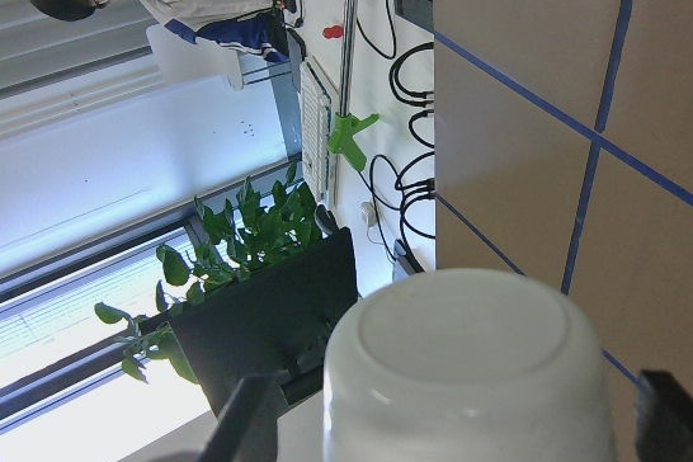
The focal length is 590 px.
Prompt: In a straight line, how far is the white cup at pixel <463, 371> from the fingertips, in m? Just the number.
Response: 0.048

